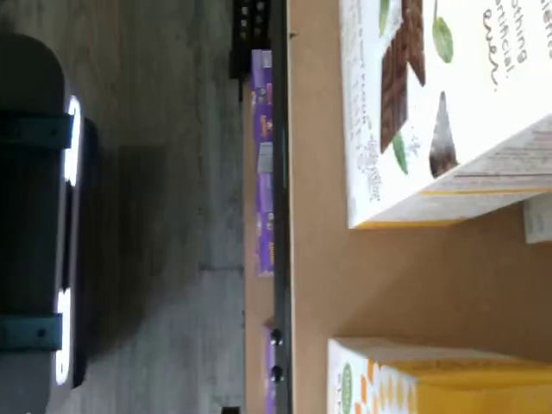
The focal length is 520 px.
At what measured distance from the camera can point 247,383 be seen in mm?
877

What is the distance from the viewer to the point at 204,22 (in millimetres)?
1042

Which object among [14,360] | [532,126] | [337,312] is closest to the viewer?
[532,126]

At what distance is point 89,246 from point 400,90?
0.867m

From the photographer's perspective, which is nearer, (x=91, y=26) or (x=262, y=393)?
(x=262, y=393)

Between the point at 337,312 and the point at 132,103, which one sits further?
the point at 132,103

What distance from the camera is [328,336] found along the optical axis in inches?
10.01

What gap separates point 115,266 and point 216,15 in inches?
20.92

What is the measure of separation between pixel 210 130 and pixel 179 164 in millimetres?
88

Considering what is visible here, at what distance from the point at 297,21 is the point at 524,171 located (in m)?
0.173

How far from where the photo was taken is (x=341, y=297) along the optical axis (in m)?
0.257

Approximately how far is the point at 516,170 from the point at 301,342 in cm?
14.2

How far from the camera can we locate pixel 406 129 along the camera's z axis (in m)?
0.173

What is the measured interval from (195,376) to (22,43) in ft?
1.950

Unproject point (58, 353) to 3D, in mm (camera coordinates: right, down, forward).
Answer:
(-259, 157, 603)

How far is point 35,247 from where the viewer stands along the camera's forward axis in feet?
2.034

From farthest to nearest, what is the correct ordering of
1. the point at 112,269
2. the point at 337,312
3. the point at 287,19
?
1. the point at 112,269
2. the point at 287,19
3. the point at 337,312

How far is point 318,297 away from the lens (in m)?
0.257

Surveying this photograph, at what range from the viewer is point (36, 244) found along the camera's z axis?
2.037ft

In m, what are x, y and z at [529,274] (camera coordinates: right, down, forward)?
(0.126, 0.030, 0.269)

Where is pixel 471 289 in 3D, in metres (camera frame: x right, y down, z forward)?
(0.095, 0.037, 0.264)

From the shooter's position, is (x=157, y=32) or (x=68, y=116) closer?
(x=68, y=116)

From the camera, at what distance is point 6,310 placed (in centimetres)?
60.2
